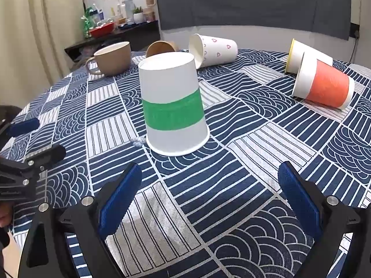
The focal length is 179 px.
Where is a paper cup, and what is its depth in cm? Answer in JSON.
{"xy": [173, 103], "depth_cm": 15.3}
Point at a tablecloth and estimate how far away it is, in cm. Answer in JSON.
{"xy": [266, 154], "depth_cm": 17.5}
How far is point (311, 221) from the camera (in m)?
0.06
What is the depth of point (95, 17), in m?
0.96
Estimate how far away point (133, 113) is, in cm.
25.1
